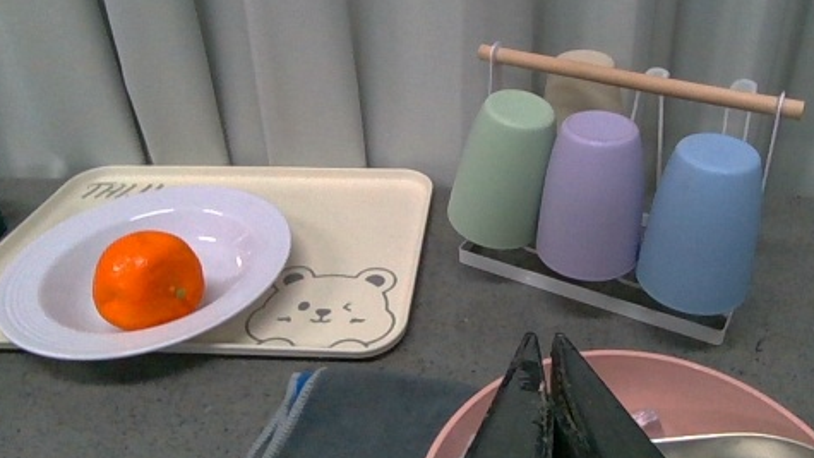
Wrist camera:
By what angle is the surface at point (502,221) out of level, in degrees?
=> About 88°
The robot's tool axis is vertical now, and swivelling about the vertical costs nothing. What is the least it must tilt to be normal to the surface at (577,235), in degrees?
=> About 86°
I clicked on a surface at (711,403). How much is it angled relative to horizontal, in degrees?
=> About 80°
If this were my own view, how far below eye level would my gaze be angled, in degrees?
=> About 33°
